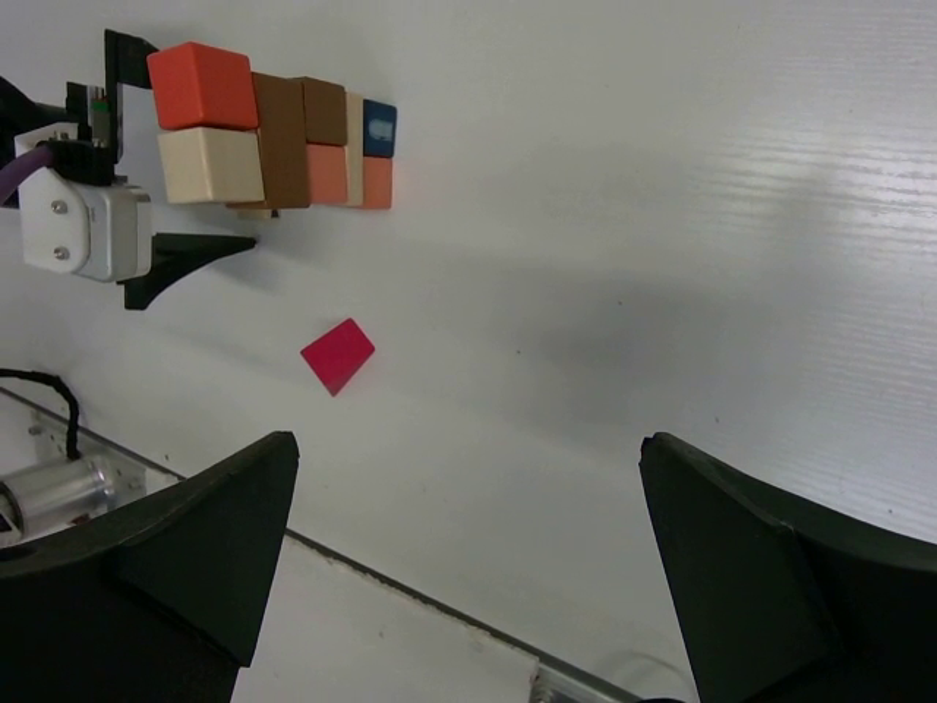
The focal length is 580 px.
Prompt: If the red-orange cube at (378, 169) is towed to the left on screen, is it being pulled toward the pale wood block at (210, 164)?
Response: Yes

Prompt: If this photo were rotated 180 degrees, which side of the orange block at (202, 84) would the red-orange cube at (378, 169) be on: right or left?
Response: Left

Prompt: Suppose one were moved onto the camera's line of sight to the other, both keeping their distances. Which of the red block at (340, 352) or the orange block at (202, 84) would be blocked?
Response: The red block

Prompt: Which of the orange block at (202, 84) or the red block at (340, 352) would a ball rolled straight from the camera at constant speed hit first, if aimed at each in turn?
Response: The orange block

